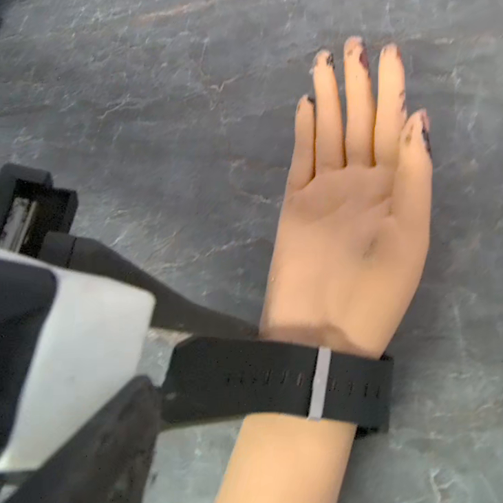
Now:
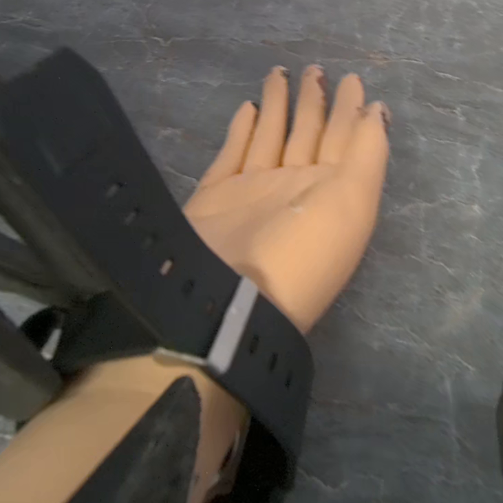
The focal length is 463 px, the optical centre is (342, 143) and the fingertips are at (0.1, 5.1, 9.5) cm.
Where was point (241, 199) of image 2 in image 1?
[317, 214]
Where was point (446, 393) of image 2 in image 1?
[455, 316]
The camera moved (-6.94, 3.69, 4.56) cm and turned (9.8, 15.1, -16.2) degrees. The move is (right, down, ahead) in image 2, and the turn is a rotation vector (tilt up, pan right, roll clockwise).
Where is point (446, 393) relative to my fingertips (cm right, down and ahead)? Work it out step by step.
In image 1: (455, 316)
Lens distortion: small
With the camera's turn undone = (455, 316) rotated by (-9.8, -15.1, 16.2) degrees = (269, 419)
Disparity in x = 269 - 446 = -177 px
Pixels from centre = 269 - 342 = -73 px
Depth = (focal length × move right - pixels from centre × move ahead) / disparity = (463 × (-6.94) - (-73) × 4.56) / (-177) = (-3213.22 - (-332.88)) / (-177) = -2880.34 / (-177) = 16.3 cm
Right of the camera ≈ 3.7 cm
Down from the camera ≈ 8.2 cm
From the fingertips = (right, down, depth) - fingertips = (3.7, 8.2, 16.3) - (0.1, 5.1, 9.5) = (3.6, 3.1, 6.8) cm
Between the fingers? no
